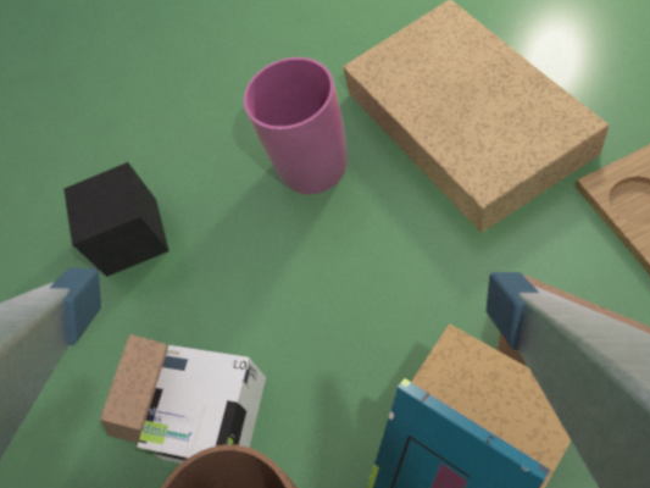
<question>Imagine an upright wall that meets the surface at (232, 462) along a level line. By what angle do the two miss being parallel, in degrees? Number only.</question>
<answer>4</answer>
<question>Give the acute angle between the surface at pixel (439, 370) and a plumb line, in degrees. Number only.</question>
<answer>90</answer>
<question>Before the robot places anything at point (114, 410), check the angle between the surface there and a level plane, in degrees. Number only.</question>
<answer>25</answer>
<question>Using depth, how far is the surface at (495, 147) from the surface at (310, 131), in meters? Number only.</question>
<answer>0.14</answer>
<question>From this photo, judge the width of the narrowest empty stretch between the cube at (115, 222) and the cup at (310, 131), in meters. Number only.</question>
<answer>0.11</answer>
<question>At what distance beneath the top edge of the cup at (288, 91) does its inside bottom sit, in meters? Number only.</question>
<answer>0.09</answer>
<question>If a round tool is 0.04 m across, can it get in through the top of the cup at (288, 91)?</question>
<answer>Yes.</answer>
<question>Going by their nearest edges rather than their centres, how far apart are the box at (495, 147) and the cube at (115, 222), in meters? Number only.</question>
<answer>0.20</answer>
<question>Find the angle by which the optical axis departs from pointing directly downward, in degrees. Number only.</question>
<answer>30</answer>
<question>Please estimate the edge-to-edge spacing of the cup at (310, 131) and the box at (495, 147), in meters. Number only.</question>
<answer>0.03</answer>
